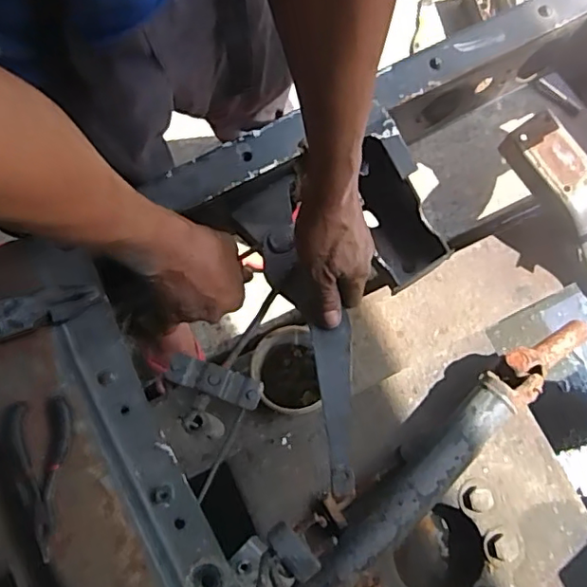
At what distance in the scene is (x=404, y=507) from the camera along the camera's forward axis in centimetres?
75.8

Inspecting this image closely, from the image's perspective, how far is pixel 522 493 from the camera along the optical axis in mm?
834

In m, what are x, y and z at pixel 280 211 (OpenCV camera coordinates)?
(-0.013, -0.080, 0.564)

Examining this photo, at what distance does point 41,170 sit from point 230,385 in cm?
24.6

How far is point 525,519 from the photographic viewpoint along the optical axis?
2.720ft

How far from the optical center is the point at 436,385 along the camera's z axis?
2.856 ft

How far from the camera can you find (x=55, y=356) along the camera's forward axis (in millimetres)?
484

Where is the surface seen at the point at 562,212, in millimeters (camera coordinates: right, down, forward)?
(399, -119, 827)

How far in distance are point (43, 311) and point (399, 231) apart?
1.164 ft

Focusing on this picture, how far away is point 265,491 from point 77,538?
17.26 inches

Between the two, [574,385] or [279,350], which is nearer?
[279,350]

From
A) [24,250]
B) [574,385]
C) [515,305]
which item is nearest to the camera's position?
[24,250]

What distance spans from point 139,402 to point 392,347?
1.531 ft

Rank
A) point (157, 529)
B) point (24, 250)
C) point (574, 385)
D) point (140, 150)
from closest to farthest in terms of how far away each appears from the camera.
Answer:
point (157, 529) → point (24, 250) → point (140, 150) → point (574, 385)

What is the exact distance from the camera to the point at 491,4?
1.263m

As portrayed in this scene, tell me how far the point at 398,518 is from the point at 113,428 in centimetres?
43.7

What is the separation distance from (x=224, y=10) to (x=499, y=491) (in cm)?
74.1

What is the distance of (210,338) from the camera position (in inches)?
44.66

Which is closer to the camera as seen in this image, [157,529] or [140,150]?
[157,529]

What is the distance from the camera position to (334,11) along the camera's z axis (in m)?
0.324

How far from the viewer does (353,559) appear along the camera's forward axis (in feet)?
2.451

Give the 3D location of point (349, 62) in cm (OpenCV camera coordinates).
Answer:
(3.5, -14.3, 35.2)
